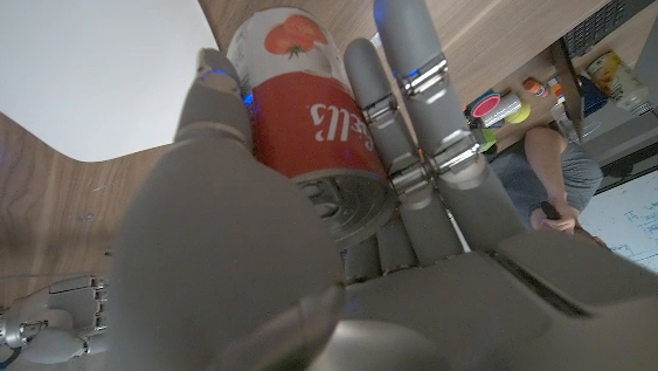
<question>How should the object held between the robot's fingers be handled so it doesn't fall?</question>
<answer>Keep a firm, steady grip around its sides.</answer>
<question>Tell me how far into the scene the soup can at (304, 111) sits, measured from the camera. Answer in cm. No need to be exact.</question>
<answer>9cm</answer>
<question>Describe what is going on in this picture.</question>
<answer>A grey robotic hand is gripping an item above a wood-grain surface, with part of another robotic hand visible at the lower left. In the background on the right, a person is holding something dark near an assortment of colorful items. A board with writing on it can be seen at the far right.</answer>
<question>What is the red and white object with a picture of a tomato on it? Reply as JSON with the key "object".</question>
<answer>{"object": "soup can"}</answer>
